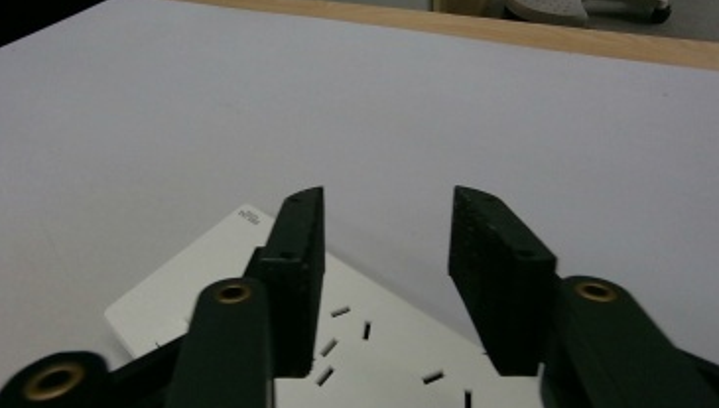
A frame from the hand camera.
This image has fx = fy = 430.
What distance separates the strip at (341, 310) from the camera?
The range from the camera to the strip at (341, 310) is 17.4 cm.
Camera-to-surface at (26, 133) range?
From where the picture was taken, the surface at (26, 133) is about 35.0 cm away.
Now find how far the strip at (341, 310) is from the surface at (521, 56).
The direct distance between the surface at (521, 56) and the strip at (341, 310) works out to 28.3 cm.
